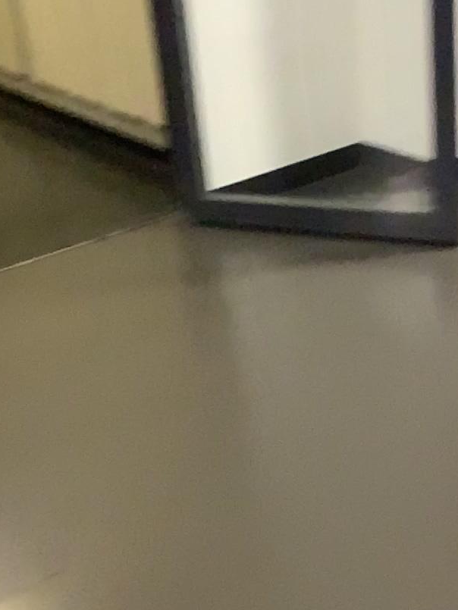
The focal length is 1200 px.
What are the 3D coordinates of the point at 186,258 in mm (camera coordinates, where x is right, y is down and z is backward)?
(-136, -150, -3852)

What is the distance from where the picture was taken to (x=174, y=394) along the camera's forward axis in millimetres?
3034

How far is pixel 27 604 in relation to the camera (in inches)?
91.5

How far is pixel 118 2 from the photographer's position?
438cm

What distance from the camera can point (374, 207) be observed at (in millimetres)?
4054

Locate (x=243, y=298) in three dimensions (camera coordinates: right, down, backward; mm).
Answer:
(42, -21, -3517)

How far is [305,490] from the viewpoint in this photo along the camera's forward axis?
2581mm

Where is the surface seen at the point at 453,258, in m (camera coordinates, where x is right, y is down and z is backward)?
(0.67, -0.14, -3.61)

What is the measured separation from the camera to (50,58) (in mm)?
4933

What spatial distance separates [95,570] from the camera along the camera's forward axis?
241 cm

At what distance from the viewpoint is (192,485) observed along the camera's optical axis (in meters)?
2.65

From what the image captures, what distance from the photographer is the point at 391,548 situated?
2.37 m
